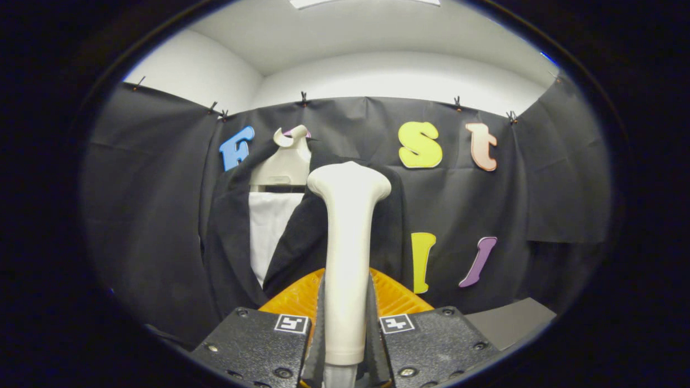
point (463,164) distance to camera: 0.633m
3D dist point (214,222) to point (474,304): 1.101m
point (217,169) → point (214,257) length: 0.785m
point (214,222) range from camera: 0.263m
depth reading for point (217,169): 0.823m
depth reading for point (379,103): 0.764m
